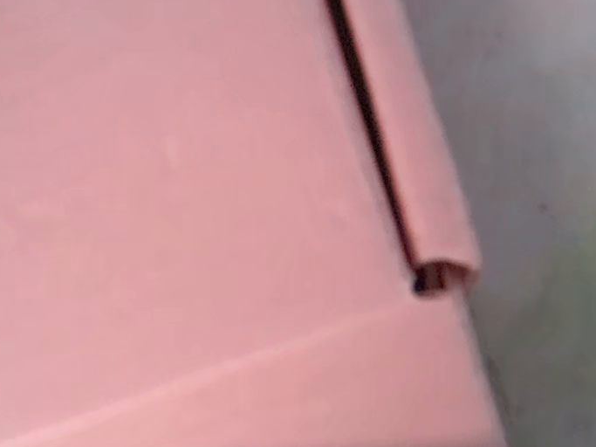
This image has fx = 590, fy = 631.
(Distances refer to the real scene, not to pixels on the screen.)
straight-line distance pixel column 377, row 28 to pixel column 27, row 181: 4.7 centimeters
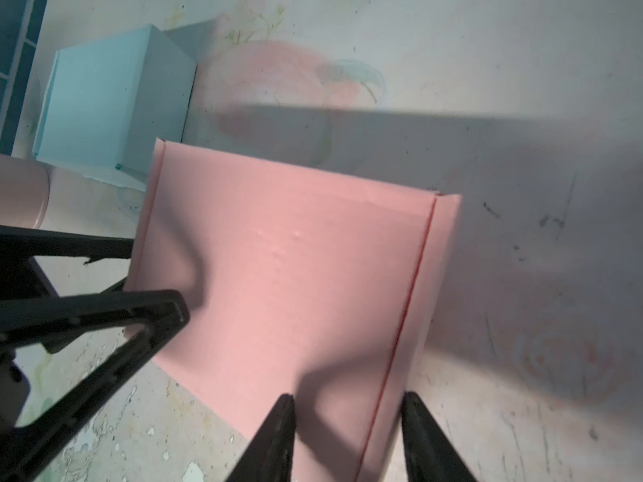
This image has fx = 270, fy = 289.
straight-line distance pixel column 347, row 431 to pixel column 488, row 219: 11.0 centimeters
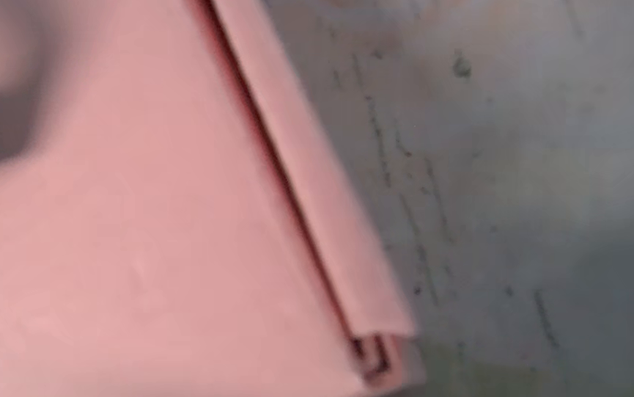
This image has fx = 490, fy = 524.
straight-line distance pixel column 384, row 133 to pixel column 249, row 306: 5.2 centimeters
